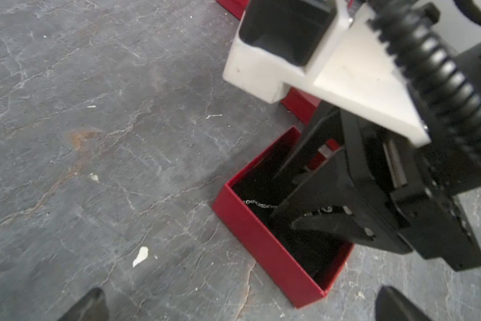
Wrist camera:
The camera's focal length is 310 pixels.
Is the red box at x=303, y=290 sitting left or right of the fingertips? right
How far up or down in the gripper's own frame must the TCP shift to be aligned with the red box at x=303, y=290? 7.5 cm down
